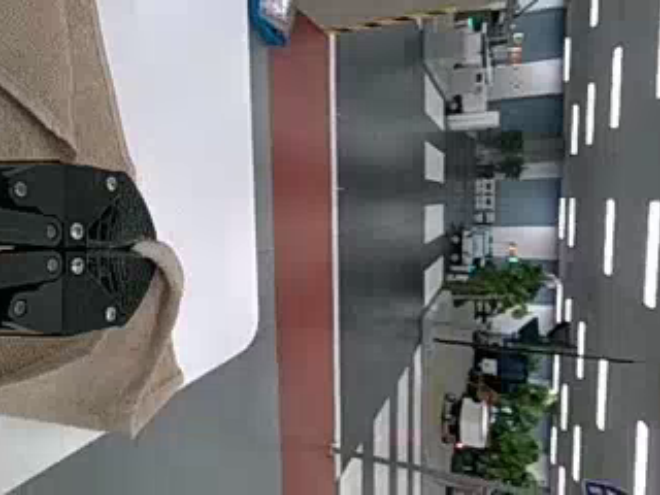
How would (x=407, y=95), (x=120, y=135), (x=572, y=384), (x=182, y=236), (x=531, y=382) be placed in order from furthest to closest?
(x=531, y=382) > (x=572, y=384) > (x=407, y=95) > (x=182, y=236) > (x=120, y=135)

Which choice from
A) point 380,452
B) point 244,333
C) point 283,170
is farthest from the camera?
point 380,452

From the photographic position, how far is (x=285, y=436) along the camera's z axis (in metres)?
2.585

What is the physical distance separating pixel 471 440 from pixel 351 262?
5.479m

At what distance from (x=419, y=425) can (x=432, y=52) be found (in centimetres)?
520.3

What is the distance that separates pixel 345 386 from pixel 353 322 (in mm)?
508

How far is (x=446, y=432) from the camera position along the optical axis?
782.8cm

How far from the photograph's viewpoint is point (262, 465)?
92.66 inches

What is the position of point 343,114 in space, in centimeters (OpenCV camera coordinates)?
(9.3, -98.9, 333.5)

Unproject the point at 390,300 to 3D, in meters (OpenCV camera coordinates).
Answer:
(0.633, 0.557, 4.785)

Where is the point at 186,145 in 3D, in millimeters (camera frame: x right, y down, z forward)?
(-140, -99, 427)

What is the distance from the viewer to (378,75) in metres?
4.196

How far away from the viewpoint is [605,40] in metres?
8.300

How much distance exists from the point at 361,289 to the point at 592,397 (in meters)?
6.852

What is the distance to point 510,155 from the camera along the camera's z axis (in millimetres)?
14062

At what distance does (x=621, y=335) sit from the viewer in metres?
6.760

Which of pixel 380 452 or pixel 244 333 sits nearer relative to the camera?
pixel 244 333

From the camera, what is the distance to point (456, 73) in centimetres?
801.5

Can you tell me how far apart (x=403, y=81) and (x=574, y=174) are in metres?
8.582

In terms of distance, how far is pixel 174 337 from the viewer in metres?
0.413

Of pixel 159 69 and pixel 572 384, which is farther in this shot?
pixel 572 384

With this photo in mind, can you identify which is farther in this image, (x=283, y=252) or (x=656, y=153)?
(x=656, y=153)

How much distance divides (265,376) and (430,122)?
5536 mm
